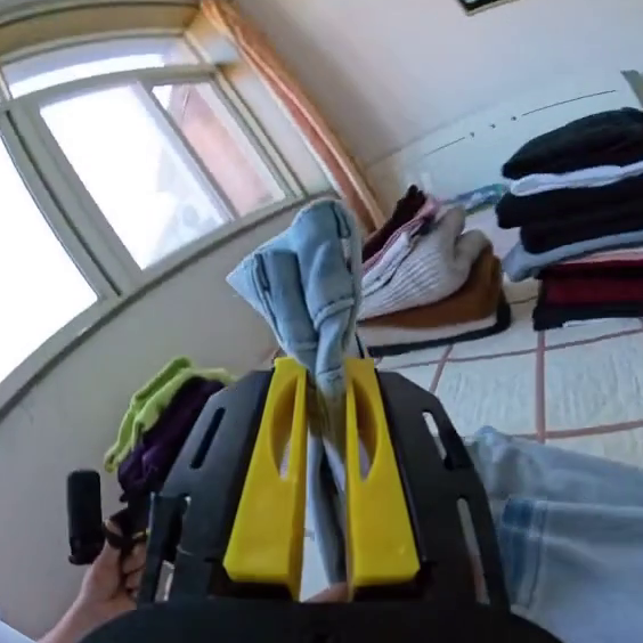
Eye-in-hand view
1. Judging by depth only, is point (106, 178) nearer to the viewer than point (582, 257)?
nope
2. Judging by depth only, is point (436, 375) nearer to the viewer than point (319, 144)?
yep
3. Judging by depth only, is point (543, 496) nearer to the viewer than point (401, 353)?
yep
4. depth from camera for point (532, 615)
Measure in cm.
15.6 cm
5. how far apart point (319, 144) and point (543, 496)
Measure in cm.
221.9 cm
